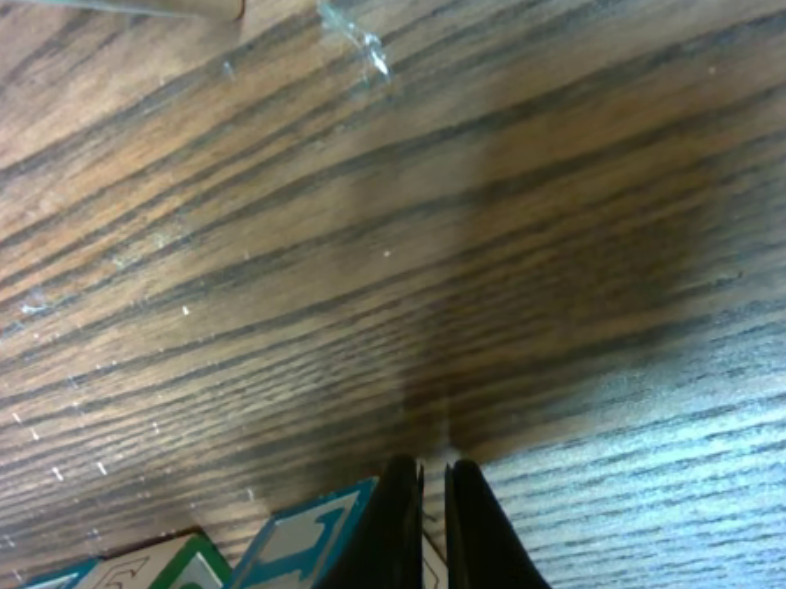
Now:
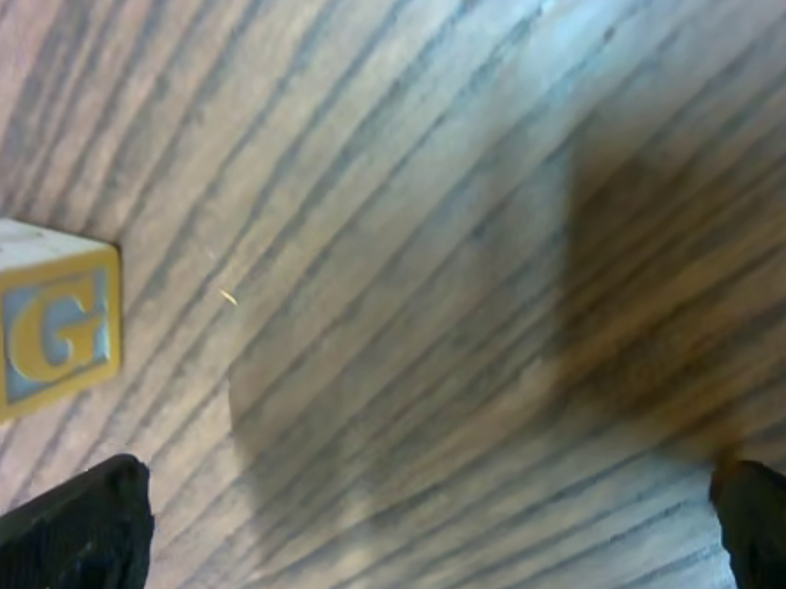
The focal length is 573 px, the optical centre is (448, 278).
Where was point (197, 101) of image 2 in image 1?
out of view
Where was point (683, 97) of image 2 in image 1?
out of view
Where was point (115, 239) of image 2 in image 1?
out of view
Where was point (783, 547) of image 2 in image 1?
on the gripper
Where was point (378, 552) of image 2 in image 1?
out of view
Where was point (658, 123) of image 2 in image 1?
out of view
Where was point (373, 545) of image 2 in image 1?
out of view
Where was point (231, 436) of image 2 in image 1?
out of view
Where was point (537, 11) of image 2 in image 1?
out of view
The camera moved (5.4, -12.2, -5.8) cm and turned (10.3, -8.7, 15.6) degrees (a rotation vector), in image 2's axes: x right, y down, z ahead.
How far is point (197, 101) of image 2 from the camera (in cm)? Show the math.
In image 1: out of view, so can't triangulate
Depth: about 10.7 cm
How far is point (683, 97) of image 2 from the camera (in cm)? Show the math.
In image 1: out of view, so can't triangulate
Depth: about 8.6 cm
